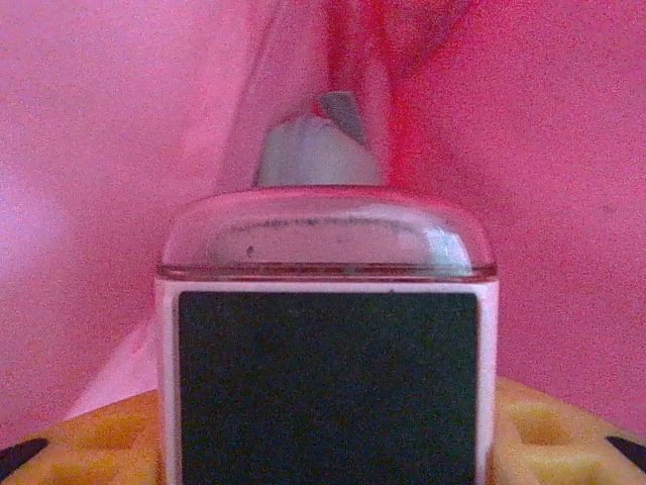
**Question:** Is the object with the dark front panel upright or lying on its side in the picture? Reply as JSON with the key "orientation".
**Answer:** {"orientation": "upright"}

**Question:** distance from the point located at (x=325, y=374) to the spot at pixel (x=477, y=468)?
**Answer:** ~2.7cm

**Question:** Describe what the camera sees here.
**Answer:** A container-like object with a clear, rounded top and a large dark front panel fills the lower middle of the view, with yellow-orange gripper parts on either side. Behind it are bright pink surfaces that look like fabric or plastic, along with a pale grey object. The picture is grainy.

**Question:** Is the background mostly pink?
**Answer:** Yes, most of the background is pink.

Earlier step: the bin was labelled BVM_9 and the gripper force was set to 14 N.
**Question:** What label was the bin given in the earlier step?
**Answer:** The bin was labelled BVM_9.

**Question:** How far into the scene is the spot at pixel (x=296, y=259), counting from the camera?
**Answer:** Estimated at 5.9cm.

**Question:** In this picture, how far from the camera is the spot at pixel (x=571, y=446)?
**Answer:** Depth: 6.0cm.

**Question:** How far does the camera sit from the point located at (x=325, y=374)?
**Answer:** Around 5.9cm.

